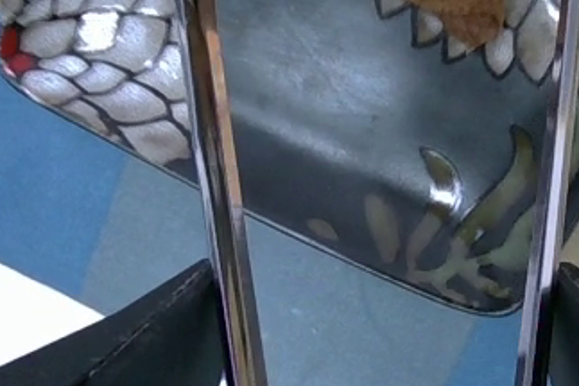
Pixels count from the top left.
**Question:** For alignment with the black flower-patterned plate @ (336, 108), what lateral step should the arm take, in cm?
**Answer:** About 1.6 centimetres left, I think.

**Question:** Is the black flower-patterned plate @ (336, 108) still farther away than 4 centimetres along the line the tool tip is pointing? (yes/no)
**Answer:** Yes

